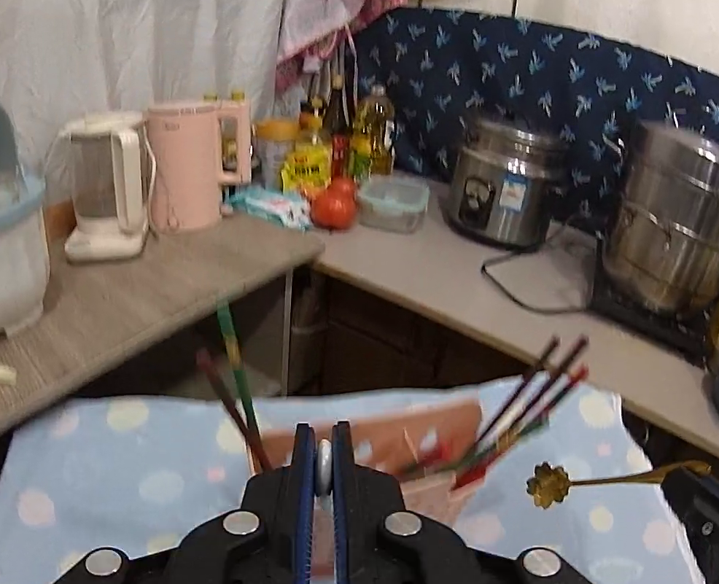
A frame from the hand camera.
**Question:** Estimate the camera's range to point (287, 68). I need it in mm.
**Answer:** approx. 1095 millimetres

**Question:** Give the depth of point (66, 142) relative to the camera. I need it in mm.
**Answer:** approx. 664 millimetres

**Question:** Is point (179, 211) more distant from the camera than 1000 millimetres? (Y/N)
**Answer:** N

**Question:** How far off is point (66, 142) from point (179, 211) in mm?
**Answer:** approx. 264 millimetres

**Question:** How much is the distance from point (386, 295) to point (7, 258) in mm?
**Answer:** approx. 569 millimetres

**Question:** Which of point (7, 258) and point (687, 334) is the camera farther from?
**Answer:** point (687, 334)

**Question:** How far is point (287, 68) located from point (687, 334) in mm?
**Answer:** approx. 1125 millimetres

